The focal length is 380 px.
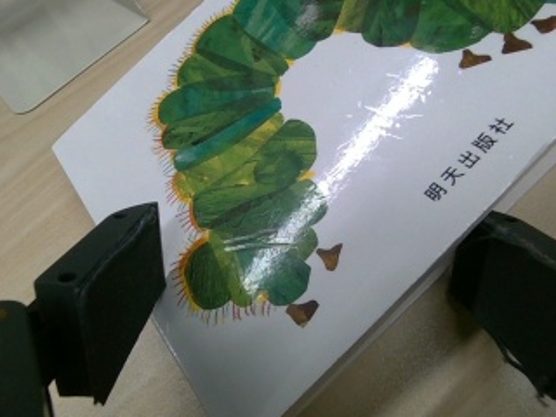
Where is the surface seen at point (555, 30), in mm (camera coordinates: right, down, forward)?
(71, -46, 96)

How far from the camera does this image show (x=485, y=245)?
7.8 centimetres

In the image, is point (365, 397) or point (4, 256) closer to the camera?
point (365, 397)

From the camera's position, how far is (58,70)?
202mm

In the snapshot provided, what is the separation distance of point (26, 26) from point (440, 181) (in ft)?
0.883

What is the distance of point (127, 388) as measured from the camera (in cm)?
10.9

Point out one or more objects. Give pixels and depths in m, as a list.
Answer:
- book (362,131): 0.090 m

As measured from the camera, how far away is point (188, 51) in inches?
5.13

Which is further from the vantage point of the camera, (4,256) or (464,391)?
(4,256)

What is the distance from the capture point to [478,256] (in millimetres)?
80

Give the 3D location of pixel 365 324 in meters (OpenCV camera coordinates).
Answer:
(0.018, 0.023, 0.076)

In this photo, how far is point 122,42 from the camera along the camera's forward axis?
20.2 centimetres

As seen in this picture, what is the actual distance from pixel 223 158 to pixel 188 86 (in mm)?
35

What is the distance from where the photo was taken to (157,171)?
0.359 feet

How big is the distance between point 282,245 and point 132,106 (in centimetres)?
8.1

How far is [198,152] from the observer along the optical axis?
106mm

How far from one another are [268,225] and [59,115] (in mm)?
148

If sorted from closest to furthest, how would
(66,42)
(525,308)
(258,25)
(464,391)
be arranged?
1. (525,308)
2. (464,391)
3. (258,25)
4. (66,42)
